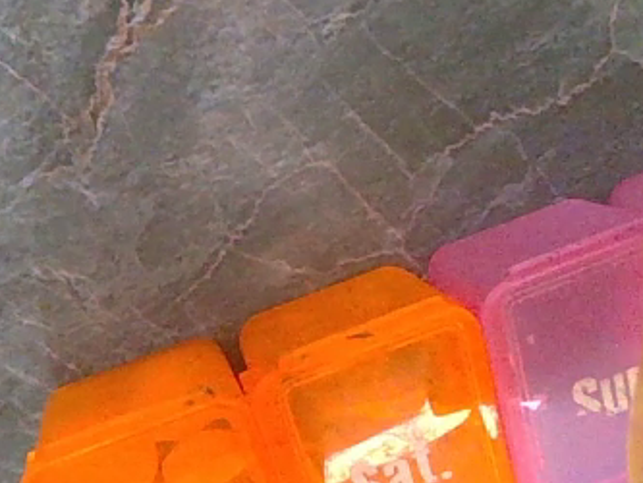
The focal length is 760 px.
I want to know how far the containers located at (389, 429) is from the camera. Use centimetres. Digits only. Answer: 9.3
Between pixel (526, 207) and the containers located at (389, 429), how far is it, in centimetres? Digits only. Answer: 4.2
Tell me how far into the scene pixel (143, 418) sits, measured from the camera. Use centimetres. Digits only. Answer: 8.6
